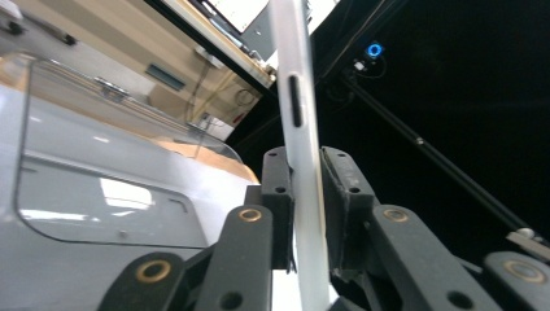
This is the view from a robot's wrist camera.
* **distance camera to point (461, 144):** 106.7 centimetres
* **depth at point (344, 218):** 7.8 centimetres
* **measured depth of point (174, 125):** 32.2 centimetres
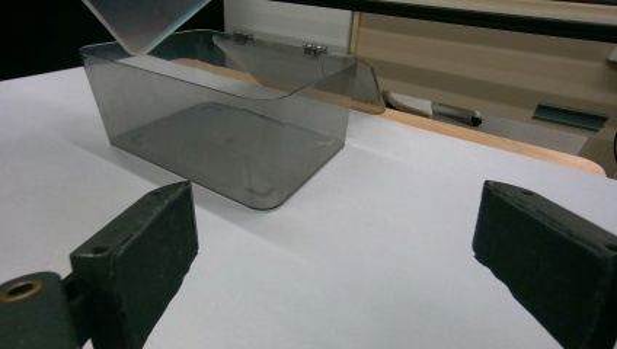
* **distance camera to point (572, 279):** 6.5 centimetres
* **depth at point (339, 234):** 24.9 centimetres
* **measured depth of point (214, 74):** 44.5 centimetres
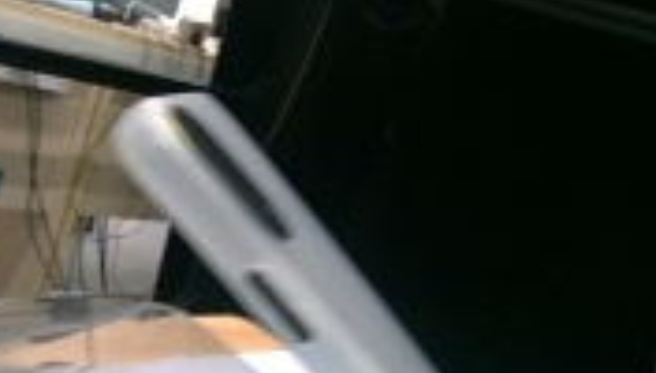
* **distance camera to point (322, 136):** 158.7 centimetres
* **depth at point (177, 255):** 165.1 centimetres
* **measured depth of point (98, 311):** 38.6 centimetres
